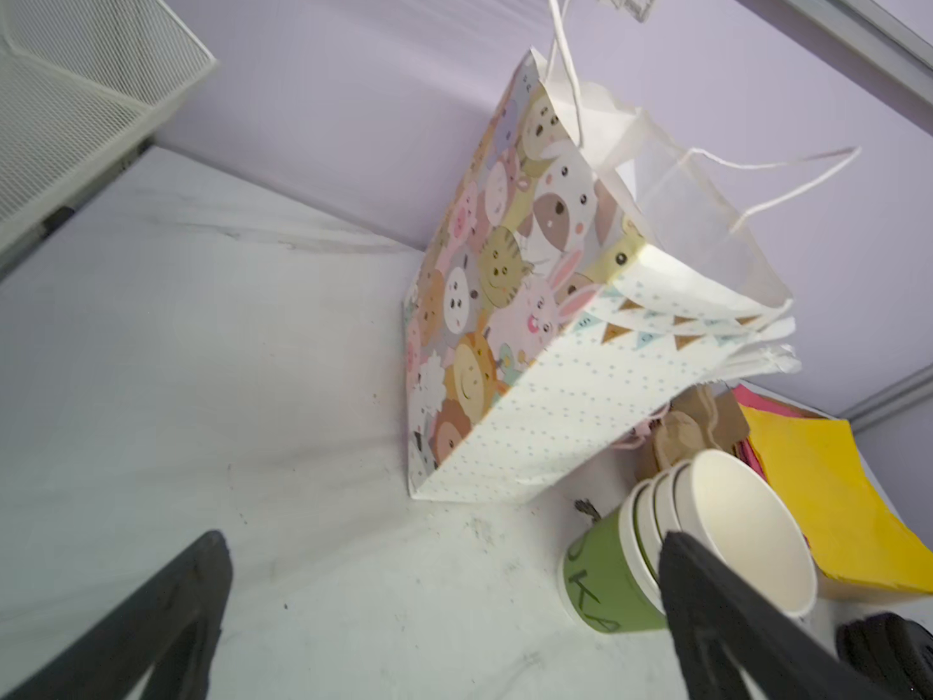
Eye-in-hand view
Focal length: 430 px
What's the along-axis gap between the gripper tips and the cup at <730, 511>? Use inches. 6.2in or so.
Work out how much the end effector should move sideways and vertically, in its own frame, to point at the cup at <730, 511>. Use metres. You'd move 0.211m to the right and 0.176m down.
